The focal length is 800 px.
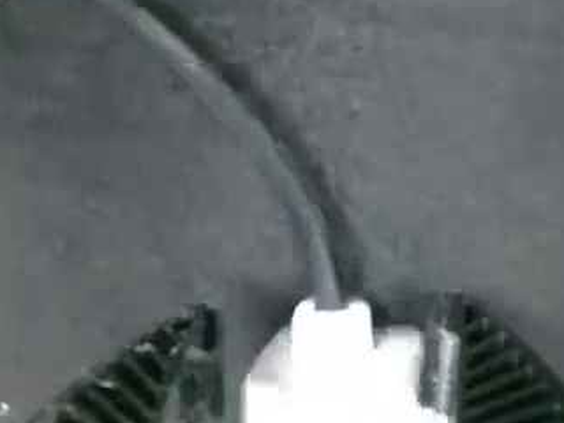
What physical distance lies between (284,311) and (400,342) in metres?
0.02

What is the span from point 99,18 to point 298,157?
0.03 m

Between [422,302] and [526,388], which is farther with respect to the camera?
[422,302]

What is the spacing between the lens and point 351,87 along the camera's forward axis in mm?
110

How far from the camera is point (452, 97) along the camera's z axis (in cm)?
10.8

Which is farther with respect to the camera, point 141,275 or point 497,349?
point 141,275

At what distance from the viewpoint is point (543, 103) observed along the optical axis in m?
0.11

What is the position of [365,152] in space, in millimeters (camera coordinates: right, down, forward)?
(12, -8, 115)

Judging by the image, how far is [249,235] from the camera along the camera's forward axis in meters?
0.13

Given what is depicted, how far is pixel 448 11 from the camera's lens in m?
0.10

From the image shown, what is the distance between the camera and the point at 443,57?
0.344 ft

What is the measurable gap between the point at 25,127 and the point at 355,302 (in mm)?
58

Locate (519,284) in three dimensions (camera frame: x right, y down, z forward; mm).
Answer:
(36, 11, 122)

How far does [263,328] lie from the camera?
0.14 metres

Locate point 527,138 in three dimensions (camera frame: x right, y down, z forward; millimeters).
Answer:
(33, -10, 109)

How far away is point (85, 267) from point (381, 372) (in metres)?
0.05

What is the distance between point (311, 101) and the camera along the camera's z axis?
0.11 m

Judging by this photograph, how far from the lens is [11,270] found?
141mm

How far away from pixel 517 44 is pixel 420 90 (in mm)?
13

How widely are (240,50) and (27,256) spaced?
0.186ft
